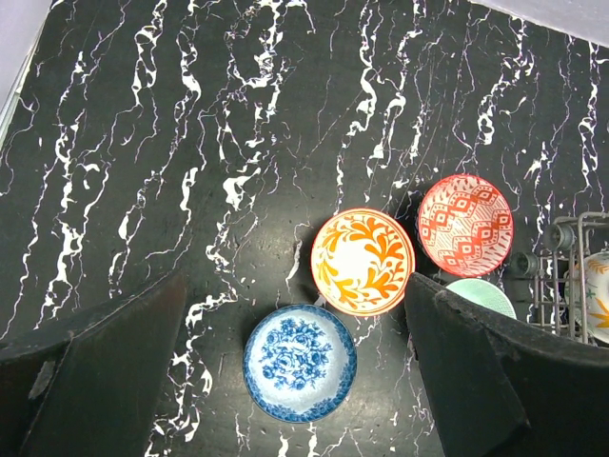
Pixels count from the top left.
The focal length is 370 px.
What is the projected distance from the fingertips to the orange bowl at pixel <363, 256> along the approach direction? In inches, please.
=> 7.1 inches
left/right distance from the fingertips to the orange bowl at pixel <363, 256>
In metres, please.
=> 0.078 metres right
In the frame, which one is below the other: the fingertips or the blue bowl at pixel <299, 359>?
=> the blue bowl at pixel <299, 359>
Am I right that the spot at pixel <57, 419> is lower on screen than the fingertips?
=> yes
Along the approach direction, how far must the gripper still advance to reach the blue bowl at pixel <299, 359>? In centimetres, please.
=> 7.9 centimetres
